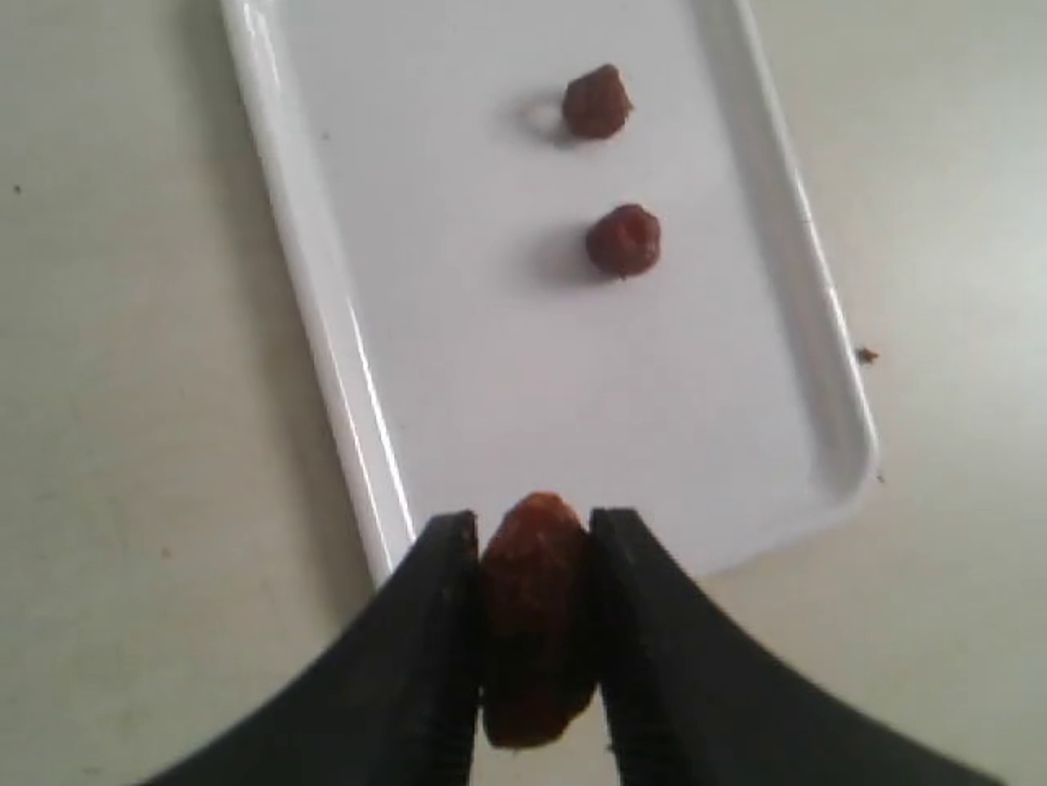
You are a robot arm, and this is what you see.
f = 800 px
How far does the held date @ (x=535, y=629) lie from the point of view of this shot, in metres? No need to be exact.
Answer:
About 0.10 m.
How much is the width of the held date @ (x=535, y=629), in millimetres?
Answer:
I'd estimate 14 mm.
